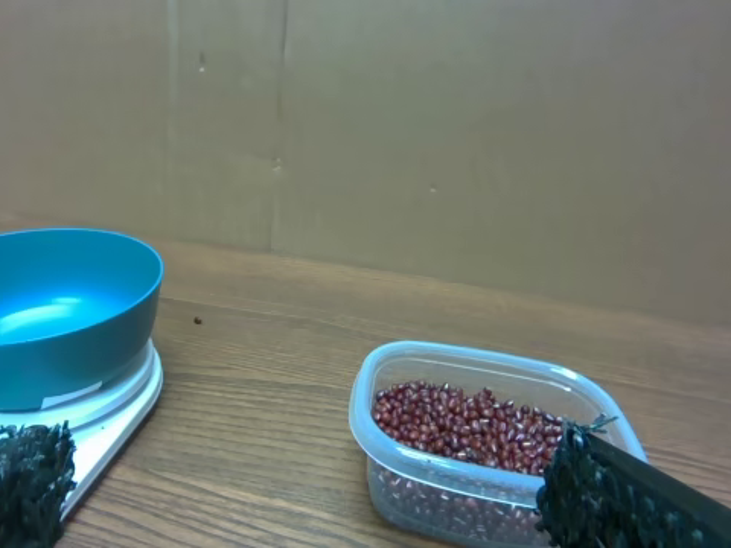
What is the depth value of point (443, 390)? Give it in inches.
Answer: Around 13.5 inches
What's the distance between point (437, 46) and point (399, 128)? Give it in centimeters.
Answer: Around 9.2 centimeters
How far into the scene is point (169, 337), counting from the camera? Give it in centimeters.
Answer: Around 43.6 centimeters
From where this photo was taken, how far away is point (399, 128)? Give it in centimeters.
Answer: Around 56.6 centimeters
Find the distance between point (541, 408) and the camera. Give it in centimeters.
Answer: Around 34.4 centimeters
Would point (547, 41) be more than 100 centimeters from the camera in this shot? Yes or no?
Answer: No
